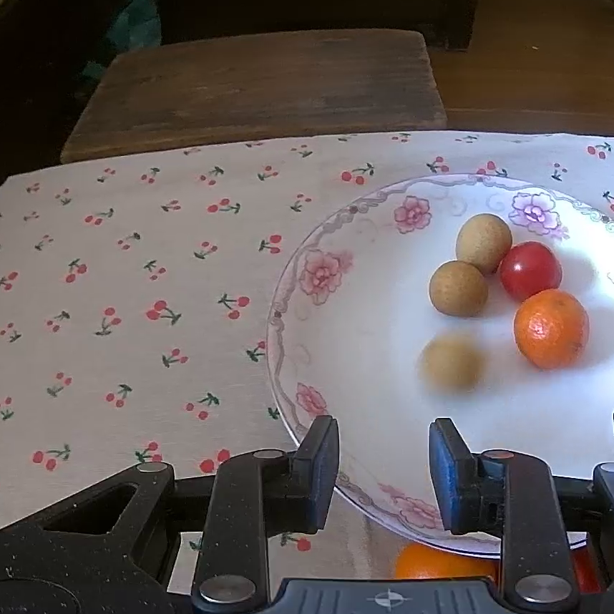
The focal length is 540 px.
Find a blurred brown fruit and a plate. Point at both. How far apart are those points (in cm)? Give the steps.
Blurred brown fruit: at (449, 363), depth ~ 21.6 cm
Plate: at (347, 353), depth ~ 22.8 cm
Gap across the image ~ 4.2 cm
Depth gap = 22.8 - 21.6 = 1.2 cm
Distance = sqrt(gap across the image**2 + depth gap**2) = sqrt(4.2**2 + 1.2**2) = 4.4 cm
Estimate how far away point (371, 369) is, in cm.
22.6
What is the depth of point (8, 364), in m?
0.219
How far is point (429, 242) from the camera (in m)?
0.265
